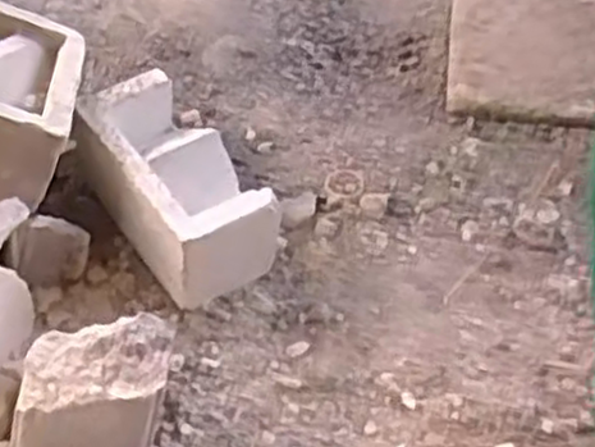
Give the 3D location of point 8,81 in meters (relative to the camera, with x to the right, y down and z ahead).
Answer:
(-0.256, -0.126, 0.813)

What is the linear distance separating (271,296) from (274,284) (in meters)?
0.014

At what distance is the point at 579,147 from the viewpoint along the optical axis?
957 millimetres

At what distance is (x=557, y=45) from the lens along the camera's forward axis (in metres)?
0.996

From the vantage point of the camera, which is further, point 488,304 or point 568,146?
point 568,146

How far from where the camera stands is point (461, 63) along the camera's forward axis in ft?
3.254

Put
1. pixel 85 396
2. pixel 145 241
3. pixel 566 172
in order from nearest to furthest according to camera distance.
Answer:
pixel 85 396 → pixel 145 241 → pixel 566 172

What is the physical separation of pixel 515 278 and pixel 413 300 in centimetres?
9.4

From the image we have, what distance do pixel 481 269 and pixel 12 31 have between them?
19.53 inches

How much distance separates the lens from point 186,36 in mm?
1036

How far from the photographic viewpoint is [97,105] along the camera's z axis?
0.859 meters

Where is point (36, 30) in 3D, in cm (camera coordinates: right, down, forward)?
(-25.3, -18.8, 89.1)

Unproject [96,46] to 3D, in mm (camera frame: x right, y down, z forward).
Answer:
(-223, -196, 1028)

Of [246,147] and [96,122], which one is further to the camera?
[246,147]

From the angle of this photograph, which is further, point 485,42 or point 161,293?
point 485,42

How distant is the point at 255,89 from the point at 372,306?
29.1cm

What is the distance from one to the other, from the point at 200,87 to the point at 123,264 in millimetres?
231

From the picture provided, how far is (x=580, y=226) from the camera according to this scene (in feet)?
2.996

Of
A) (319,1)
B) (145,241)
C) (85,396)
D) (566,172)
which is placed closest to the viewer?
(85,396)

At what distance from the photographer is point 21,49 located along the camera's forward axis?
34.01 inches

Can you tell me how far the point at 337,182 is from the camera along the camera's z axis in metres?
0.927

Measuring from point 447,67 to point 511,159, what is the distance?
0.416 feet

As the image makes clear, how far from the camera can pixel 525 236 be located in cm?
90.2
